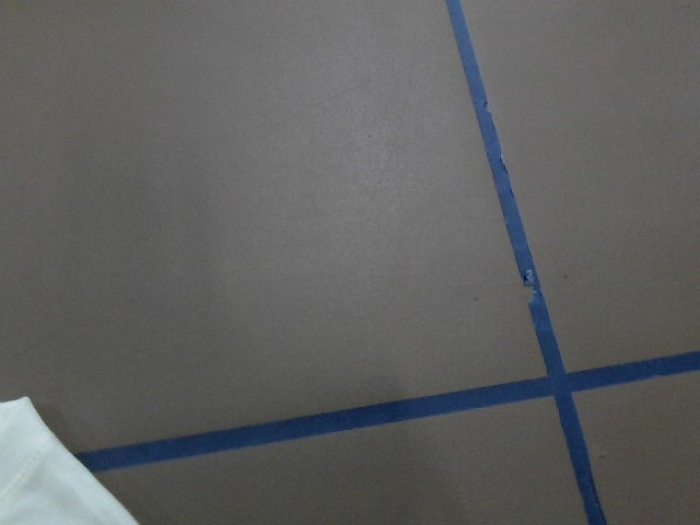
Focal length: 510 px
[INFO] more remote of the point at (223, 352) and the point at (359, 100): point at (359, 100)
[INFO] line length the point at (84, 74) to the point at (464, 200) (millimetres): 246
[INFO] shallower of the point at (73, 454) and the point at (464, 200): point at (73, 454)
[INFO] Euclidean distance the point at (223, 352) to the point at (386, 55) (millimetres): 215
